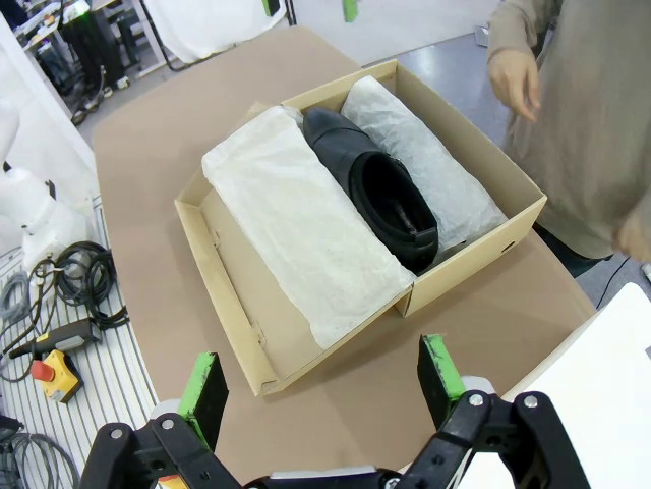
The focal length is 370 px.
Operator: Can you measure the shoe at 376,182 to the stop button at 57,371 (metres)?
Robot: 0.675 m.
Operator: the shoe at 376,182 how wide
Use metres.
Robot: 0.072 m.
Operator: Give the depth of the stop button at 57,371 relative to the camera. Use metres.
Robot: 0.555 m.
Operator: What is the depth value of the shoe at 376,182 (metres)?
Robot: 0.430 m.
